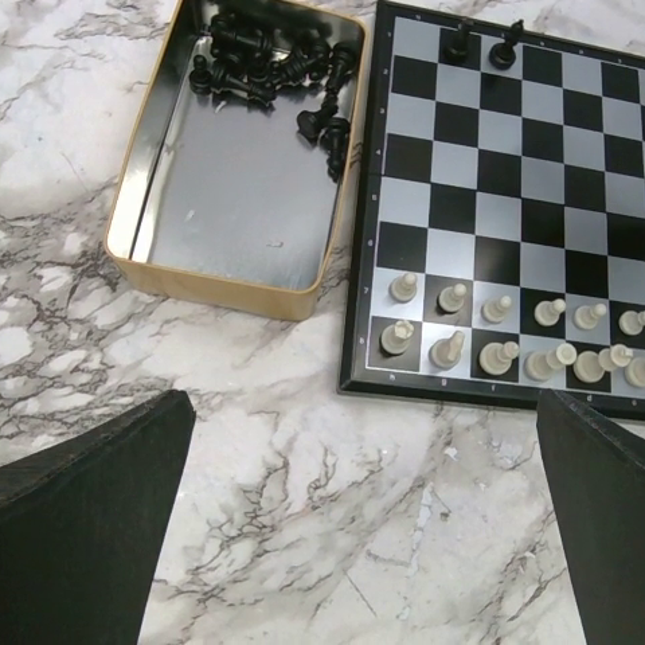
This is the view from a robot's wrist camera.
Input: Looking at this photo, what's the depth of the board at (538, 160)? Roughly is fine. Say it as you would aloud.
Output: Forty centimetres
Input: Where does the board sit laterally compared with the fingertips? Roughly is fine. Say it as you would aloud.
Output: Eleven centimetres to the right
